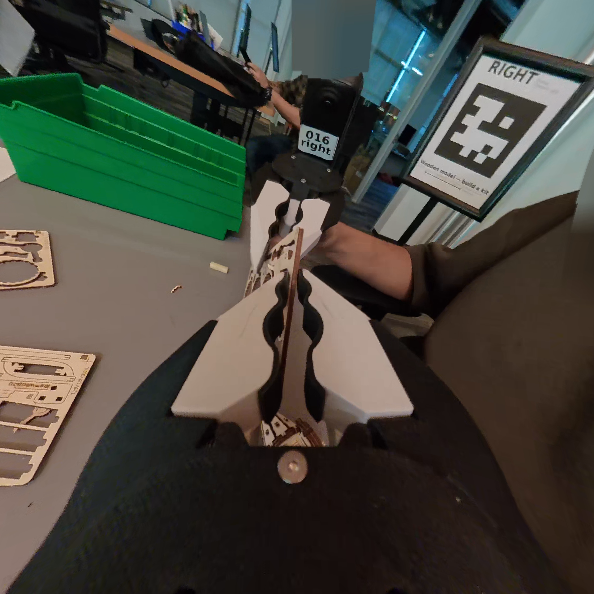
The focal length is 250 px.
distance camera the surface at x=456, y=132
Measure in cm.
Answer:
61.2cm
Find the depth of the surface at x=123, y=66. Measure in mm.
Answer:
3437mm
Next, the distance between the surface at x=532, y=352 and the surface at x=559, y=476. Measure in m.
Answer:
0.097m
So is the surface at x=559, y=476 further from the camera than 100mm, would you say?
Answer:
yes
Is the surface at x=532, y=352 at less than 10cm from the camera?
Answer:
no
